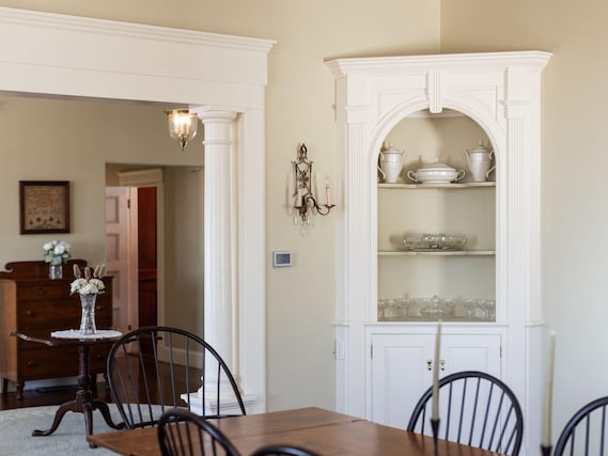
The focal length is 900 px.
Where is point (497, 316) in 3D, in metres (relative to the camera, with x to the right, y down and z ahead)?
(1.04, 0.48, 4.84)

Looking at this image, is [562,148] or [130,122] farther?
[130,122]

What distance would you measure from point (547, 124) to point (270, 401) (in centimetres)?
209

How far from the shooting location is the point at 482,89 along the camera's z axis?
4861 mm

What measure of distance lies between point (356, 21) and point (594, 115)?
1.41 metres

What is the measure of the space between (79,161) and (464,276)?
414 cm

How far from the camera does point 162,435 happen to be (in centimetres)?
241

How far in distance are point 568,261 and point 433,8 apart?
1710mm

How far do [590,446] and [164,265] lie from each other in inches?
226

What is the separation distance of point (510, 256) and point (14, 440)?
3.50m

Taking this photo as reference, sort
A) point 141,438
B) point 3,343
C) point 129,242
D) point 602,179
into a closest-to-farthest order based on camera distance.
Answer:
1. point 141,438
2. point 602,179
3. point 3,343
4. point 129,242

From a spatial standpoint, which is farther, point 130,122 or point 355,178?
point 130,122

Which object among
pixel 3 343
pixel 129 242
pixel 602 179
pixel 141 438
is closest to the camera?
pixel 141 438

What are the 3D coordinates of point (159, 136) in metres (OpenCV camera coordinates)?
(-1.37, -0.87, 8.52)

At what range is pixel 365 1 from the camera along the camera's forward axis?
200 inches

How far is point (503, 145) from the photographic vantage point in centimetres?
484

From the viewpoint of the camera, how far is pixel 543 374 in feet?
15.8

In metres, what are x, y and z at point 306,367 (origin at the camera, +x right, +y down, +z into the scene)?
(0.01, 0.77, 4.93)

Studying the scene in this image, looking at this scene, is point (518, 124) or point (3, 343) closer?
point (518, 124)

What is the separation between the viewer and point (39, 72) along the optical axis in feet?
13.3

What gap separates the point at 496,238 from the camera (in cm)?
488

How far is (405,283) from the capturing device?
17.4 feet
